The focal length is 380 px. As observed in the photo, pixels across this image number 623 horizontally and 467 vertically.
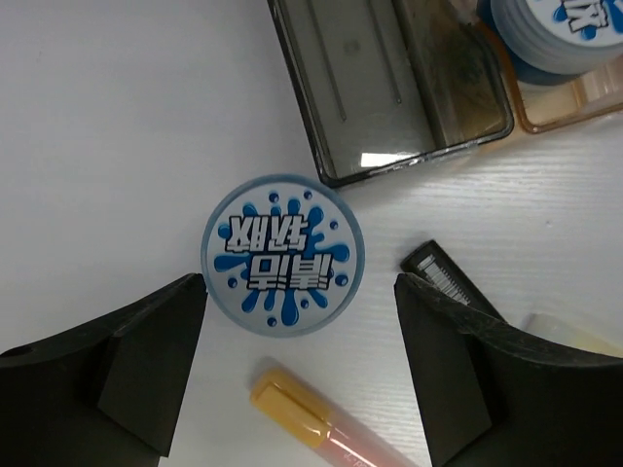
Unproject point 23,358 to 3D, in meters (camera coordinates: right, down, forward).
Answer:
(-0.052, 0.021, 0.068)

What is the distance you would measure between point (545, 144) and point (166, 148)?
8.62 inches

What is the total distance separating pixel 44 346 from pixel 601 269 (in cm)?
26.0

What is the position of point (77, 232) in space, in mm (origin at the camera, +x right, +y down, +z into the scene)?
(-140, -4, 223)

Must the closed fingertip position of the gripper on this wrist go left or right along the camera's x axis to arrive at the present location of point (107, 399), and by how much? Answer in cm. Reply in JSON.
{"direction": "left", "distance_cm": 3.8}

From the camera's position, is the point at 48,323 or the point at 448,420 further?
the point at 48,323

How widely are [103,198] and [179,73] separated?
0.283 feet

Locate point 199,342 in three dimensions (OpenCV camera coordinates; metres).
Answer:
(-0.067, 0.061, 0.221)

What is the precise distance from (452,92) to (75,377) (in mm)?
198

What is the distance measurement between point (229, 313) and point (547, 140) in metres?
0.200

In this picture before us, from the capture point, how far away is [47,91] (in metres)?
0.223

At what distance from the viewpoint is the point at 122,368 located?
3.37 inches

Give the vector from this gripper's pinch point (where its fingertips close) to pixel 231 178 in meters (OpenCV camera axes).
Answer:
(-0.042, -0.051, 0.071)

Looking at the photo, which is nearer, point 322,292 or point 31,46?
point 322,292

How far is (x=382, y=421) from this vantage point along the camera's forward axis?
219mm

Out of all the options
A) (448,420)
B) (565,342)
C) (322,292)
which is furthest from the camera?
(565,342)

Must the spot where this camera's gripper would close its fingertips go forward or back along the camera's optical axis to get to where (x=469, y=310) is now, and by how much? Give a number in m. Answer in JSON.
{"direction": "back", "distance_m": 0.048}

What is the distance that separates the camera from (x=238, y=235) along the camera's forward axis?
145mm

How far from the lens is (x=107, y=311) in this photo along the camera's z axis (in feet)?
0.731

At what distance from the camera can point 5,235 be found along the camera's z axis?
22.4 centimetres

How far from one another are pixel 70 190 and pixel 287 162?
130mm

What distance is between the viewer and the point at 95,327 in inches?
3.59

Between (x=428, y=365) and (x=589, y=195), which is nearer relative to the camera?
(x=428, y=365)

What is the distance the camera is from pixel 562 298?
0.216 m

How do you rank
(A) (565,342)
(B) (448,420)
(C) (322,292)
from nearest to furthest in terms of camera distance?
(B) (448,420) < (C) (322,292) < (A) (565,342)

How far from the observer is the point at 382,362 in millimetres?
219

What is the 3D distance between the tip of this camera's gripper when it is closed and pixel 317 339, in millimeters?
82
